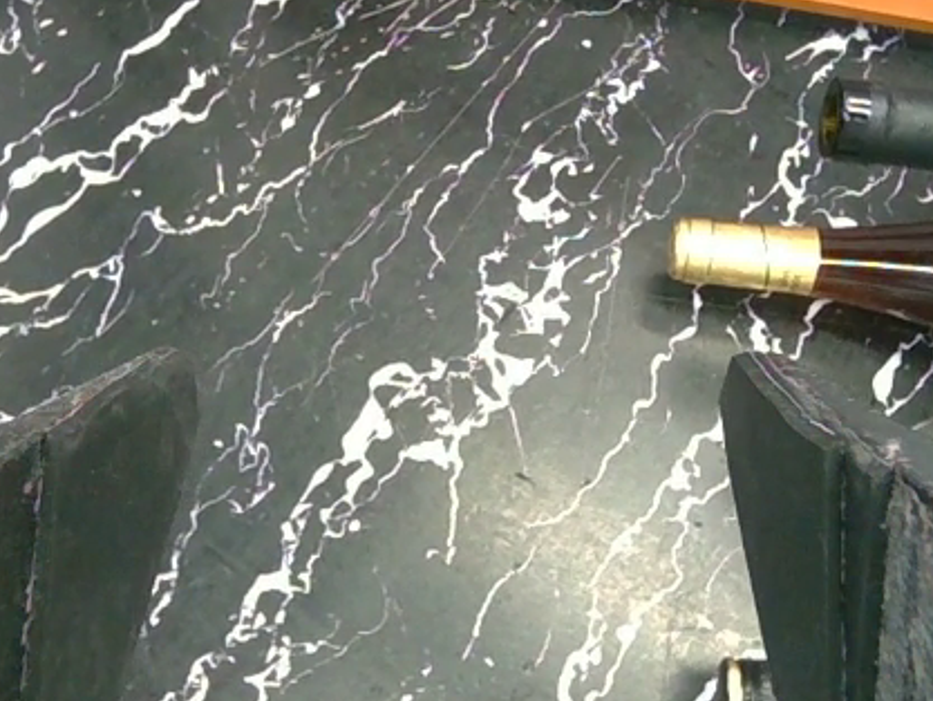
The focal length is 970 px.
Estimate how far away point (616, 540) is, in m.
0.414
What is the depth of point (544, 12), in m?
0.525
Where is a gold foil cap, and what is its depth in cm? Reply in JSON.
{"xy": [723, 254], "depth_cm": 42.0}
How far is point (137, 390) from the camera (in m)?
0.123
